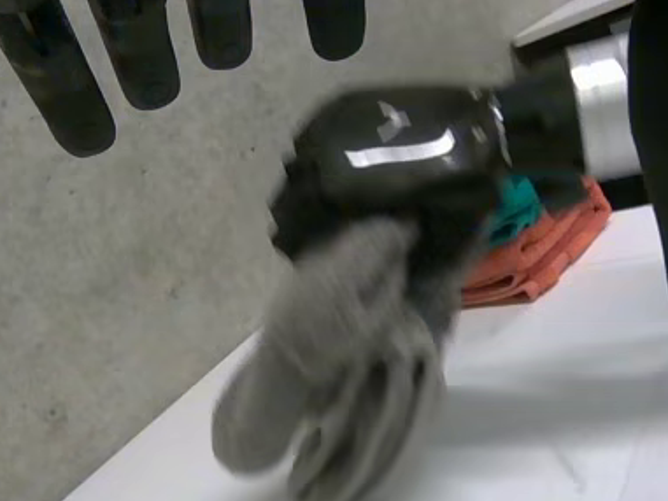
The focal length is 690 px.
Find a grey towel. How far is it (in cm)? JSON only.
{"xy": [342, 373], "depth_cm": 34.6}
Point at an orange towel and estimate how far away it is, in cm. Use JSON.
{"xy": [526, 268], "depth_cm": 61.7}
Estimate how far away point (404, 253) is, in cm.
34.2
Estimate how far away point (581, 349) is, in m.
0.53
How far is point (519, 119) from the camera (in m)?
0.35
